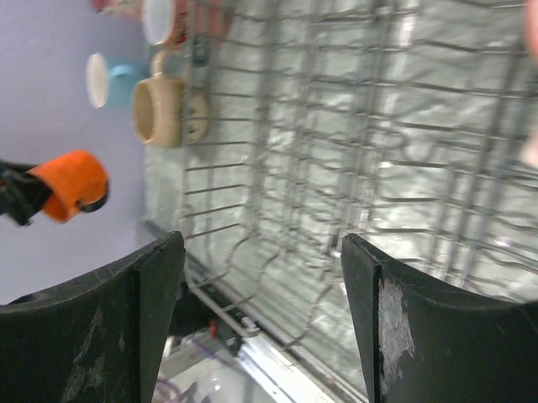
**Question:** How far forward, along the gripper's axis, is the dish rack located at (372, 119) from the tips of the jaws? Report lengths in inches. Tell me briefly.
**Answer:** About 6.8 inches, forward only.

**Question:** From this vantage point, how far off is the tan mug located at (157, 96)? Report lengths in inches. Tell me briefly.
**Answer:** I'd estimate 16.7 inches.

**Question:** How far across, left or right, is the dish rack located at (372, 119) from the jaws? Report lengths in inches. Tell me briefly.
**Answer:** Estimate: 3.7 inches to the right.

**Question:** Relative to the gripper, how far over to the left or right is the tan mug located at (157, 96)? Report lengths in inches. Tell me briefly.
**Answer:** Just about 5.9 inches to the left.

